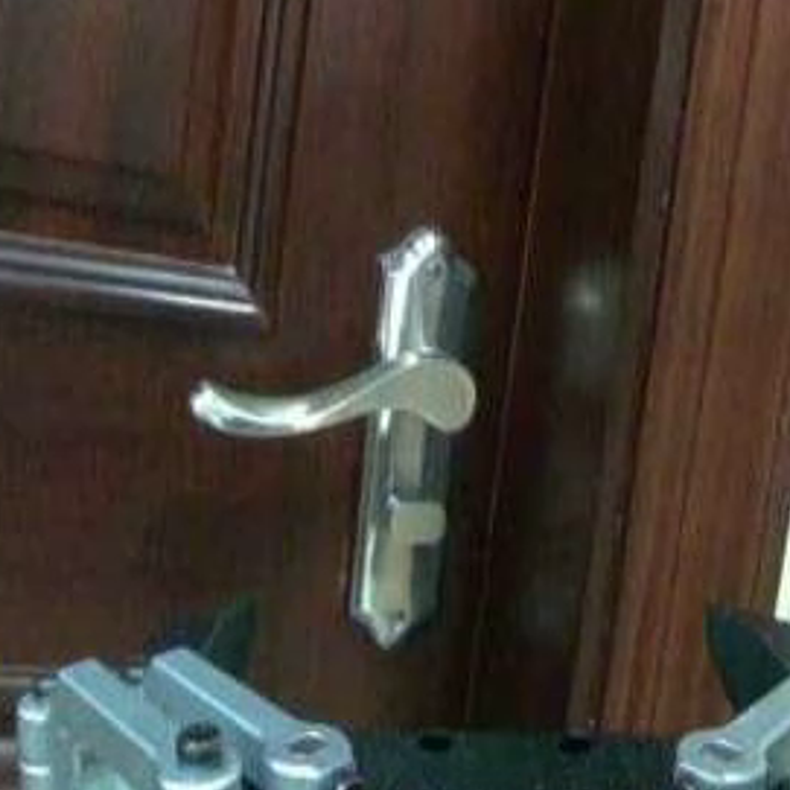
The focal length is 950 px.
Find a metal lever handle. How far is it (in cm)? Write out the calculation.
Pixel: (418, 386)
Endpoints: (193, 397), (473, 392)
Size in the image = sqrt((473 - 193)**2 + (397 - 392)**2) = 280 px
True size ~ 11.3 cm
Depth = focal length * true size / size in the image = 950 * 11.3 / 280 = 38.3 cm
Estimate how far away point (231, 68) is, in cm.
39.7
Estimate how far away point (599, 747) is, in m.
0.138
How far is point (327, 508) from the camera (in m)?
0.427
